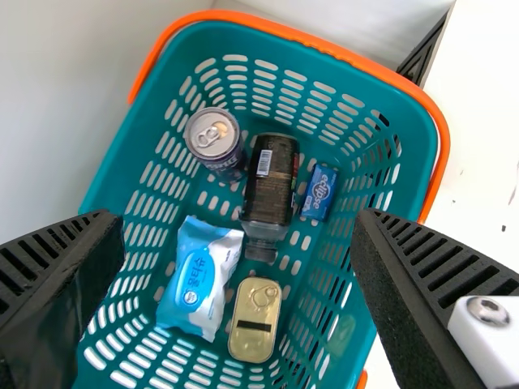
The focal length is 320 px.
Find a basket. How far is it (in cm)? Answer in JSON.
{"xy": [358, 117], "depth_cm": 36.1}
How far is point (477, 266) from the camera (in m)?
0.08
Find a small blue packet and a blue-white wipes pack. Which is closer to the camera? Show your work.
Small blue packet: pixel (318, 198), depth ≈ 43.7 cm
Blue-white wipes pack: pixel (191, 304), depth ≈ 38.8 cm
Comparison: 38.8 < 43.7
Answer: blue-white wipes pack
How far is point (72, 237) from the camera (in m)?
0.10
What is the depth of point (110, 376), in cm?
31.0
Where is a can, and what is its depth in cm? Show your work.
Position in the image: (213, 135)
Endpoints: (192, 152), (242, 139)
Apparent size = √((242 − 192)² + (152 − 139)²) = 52 px
Real size ≈ 5.2 cm
Distance = focal length × real size ÷ apparent size = 320 × 5.2 ÷ 52 = 32.0 cm
